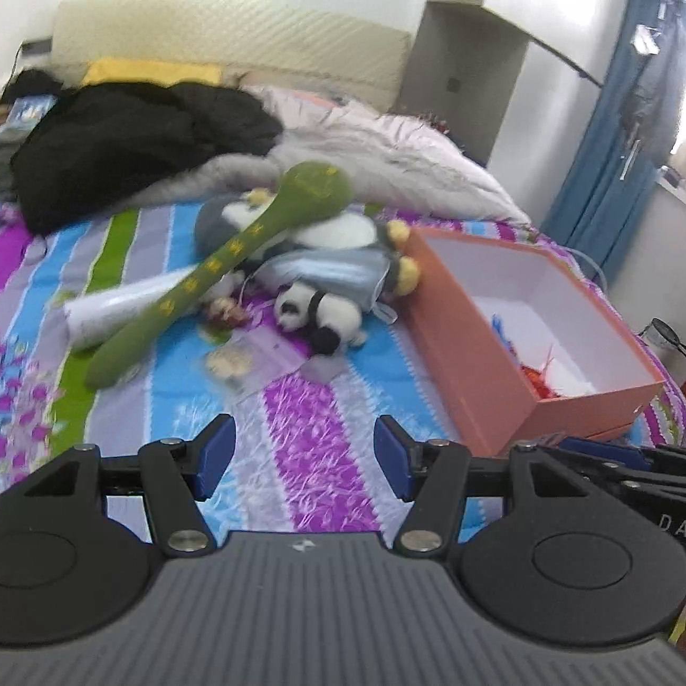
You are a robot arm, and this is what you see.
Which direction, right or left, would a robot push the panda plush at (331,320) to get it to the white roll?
left
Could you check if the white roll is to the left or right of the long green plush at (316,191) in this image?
left
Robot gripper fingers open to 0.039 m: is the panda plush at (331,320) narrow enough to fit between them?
no
